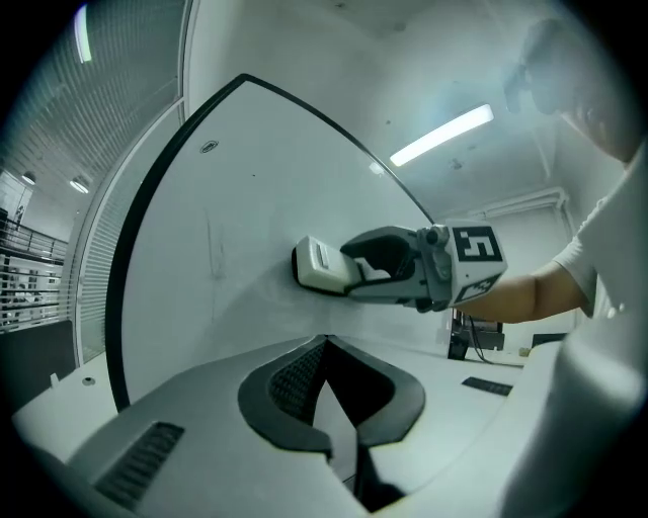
Can you tell me whether point (409, 196) or point (356, 123) is closer to the camera?
Answer:
point (409, 196)
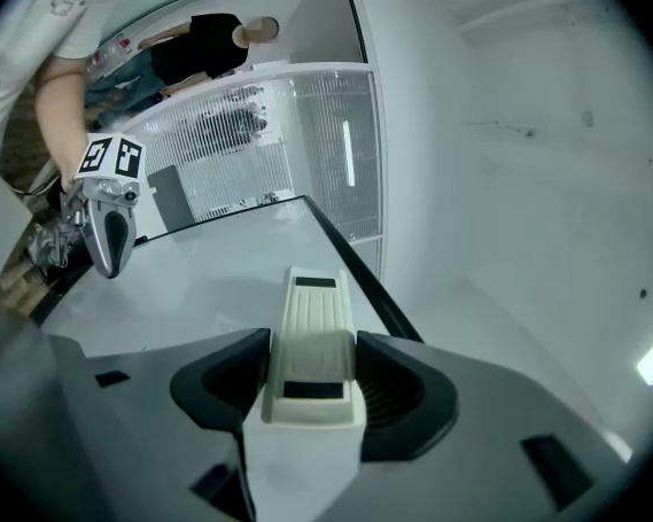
Can you tell me whether point (356, 156) or point (459, 166) is closer to the camera?
Answer:
point (356, 156)
